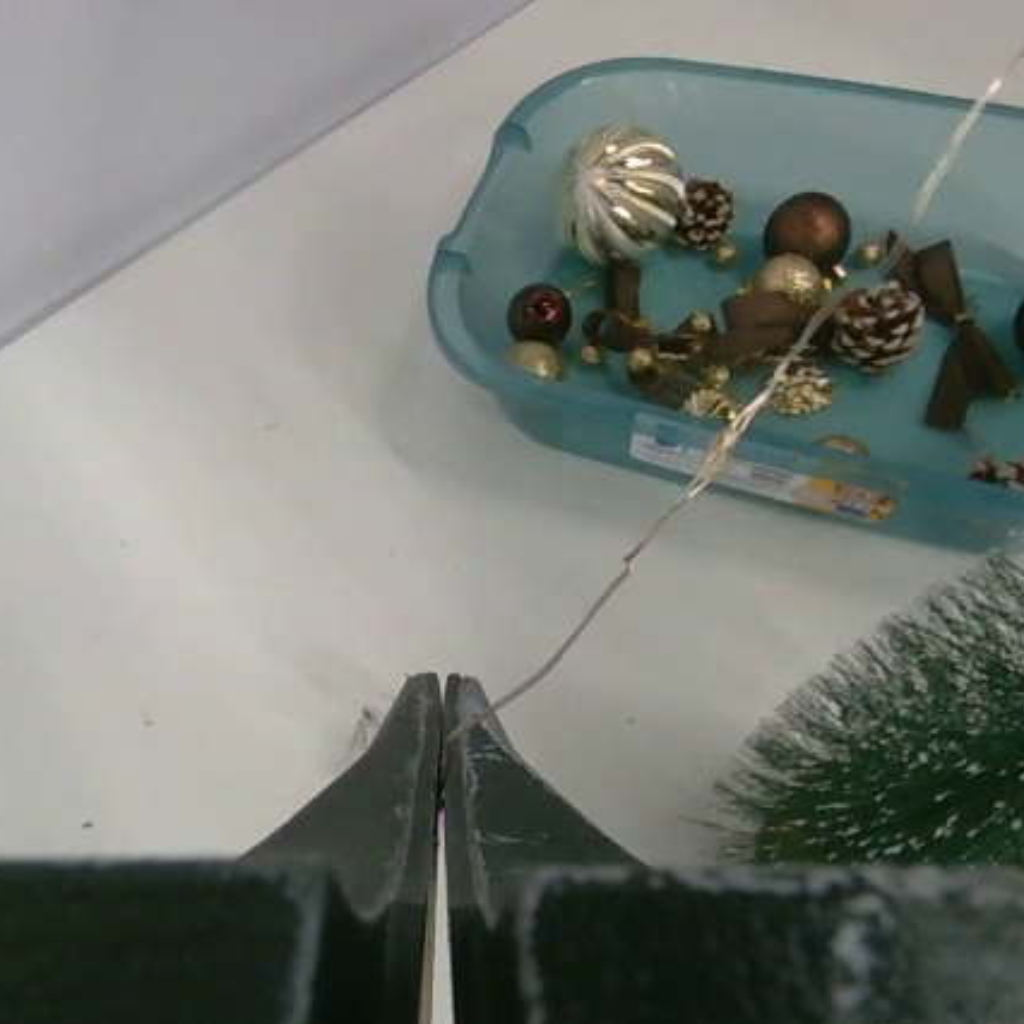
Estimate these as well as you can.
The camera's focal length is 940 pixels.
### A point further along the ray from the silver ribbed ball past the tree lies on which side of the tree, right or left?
right

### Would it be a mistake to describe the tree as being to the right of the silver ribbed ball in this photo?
no

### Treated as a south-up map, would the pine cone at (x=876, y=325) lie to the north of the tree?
no

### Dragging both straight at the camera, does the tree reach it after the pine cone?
no

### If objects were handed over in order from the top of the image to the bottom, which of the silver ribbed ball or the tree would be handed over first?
the silver ribbed ball

